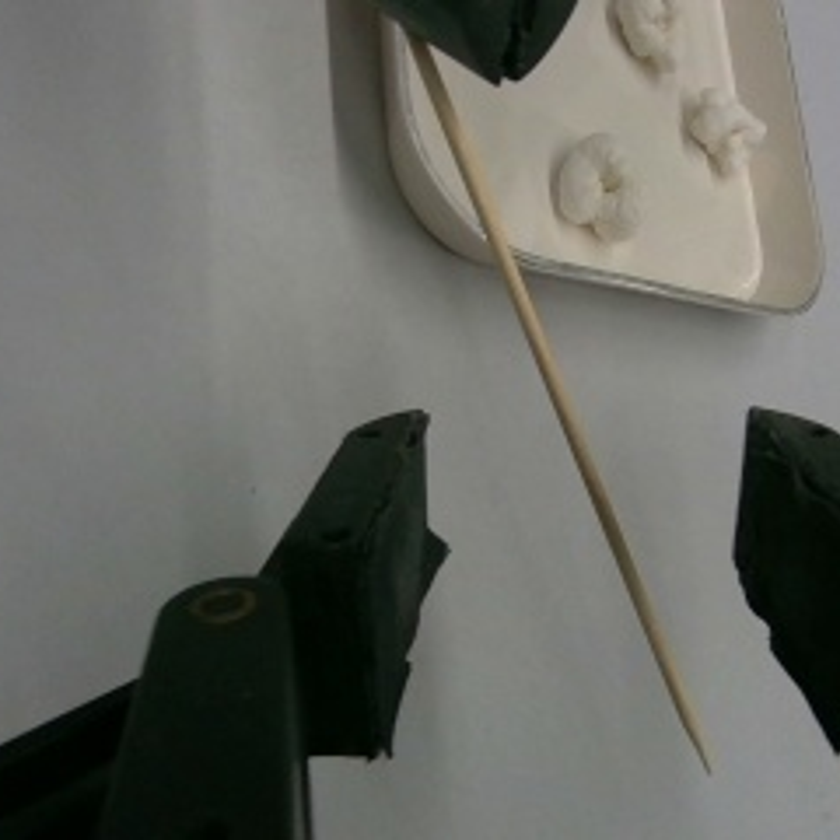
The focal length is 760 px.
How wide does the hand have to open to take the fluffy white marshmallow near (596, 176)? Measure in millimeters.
20
